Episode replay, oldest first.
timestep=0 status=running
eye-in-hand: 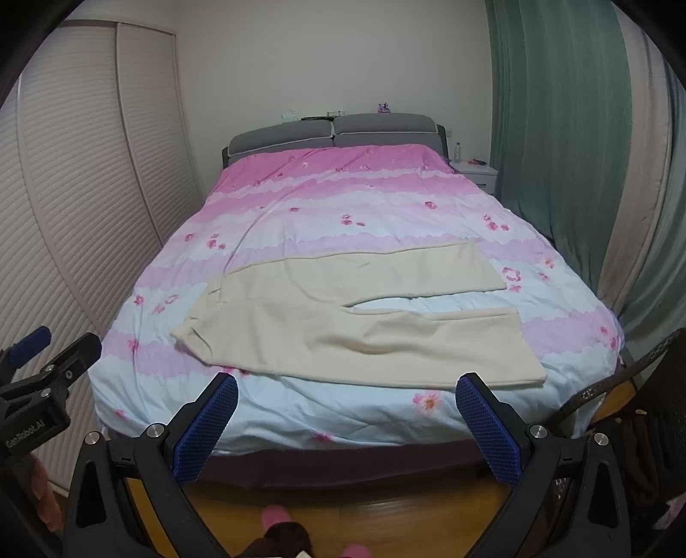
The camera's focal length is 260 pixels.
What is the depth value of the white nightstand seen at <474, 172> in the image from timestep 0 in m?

2.00

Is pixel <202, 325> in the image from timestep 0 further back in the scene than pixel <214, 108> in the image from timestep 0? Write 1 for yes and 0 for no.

0

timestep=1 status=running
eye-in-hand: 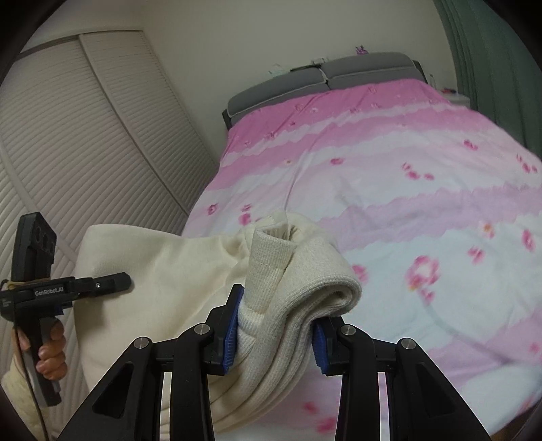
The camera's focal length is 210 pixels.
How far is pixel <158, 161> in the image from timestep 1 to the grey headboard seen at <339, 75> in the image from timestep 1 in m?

1.60

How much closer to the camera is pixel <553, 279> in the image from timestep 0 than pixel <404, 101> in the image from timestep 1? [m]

0.18

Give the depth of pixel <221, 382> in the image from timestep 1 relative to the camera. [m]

0.08

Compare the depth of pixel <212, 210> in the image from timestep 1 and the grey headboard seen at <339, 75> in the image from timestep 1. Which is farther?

grey headboard seen at <339, 75> in the image from timestep 1

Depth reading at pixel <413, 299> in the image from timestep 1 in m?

0.32

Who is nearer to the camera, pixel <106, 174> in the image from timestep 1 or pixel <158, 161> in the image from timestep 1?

pixel <106, 174> in the image from timestep 1

